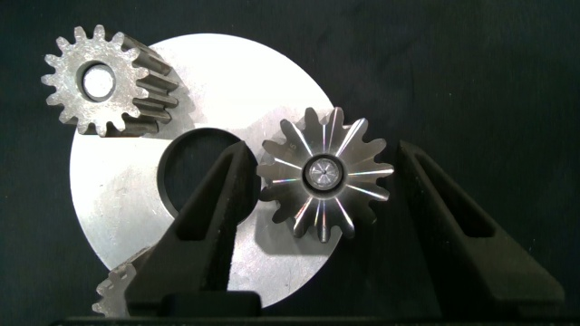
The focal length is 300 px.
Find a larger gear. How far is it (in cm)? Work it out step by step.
Pixel: (111, 81)
Endpoints: (82, 133), (134, 40)
Apparent span = √((134 − 82)² + (133 − 40)²) = 107 px
Real span ≈ 4.1 cm
Distance = focal length × real span / apparent span = 300 × 4.1 / 107 = 11.5 cm
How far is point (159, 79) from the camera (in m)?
0.12
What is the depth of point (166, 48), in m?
0.14
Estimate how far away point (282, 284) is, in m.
0.14
